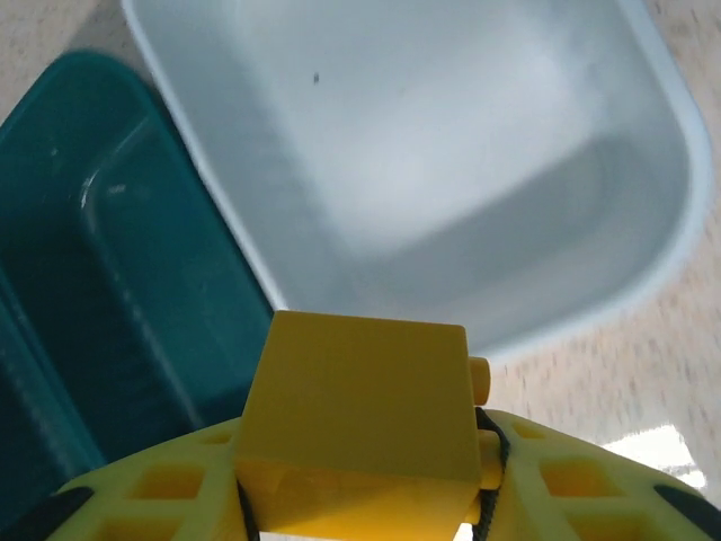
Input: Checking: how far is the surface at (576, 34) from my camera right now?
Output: 176 mm.
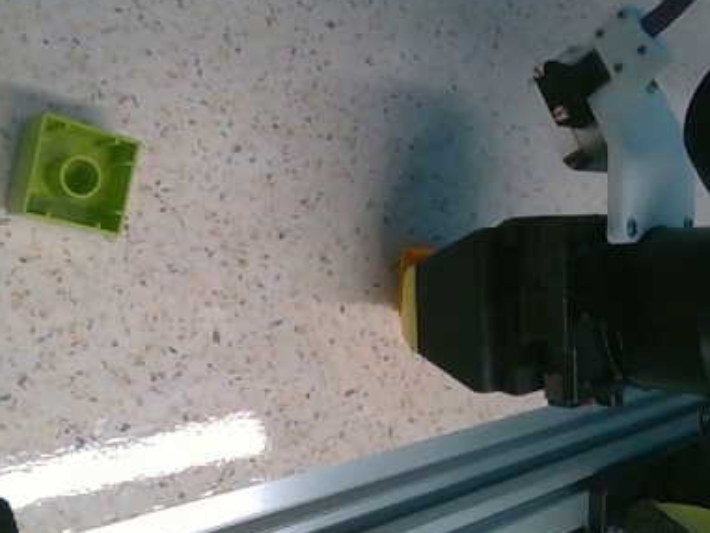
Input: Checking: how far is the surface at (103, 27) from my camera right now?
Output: 242 mm.
